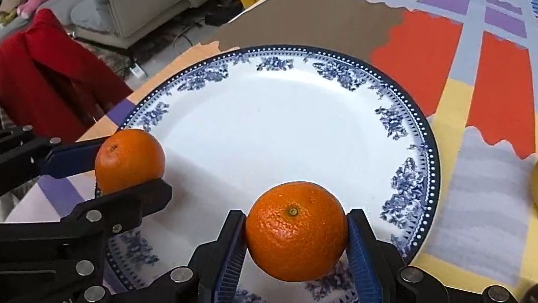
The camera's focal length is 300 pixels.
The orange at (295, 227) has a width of 36mm.
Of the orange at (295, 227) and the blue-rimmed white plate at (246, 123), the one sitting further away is the blue-rimmed white plate.
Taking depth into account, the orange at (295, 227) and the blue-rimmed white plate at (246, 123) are 120mm apart.
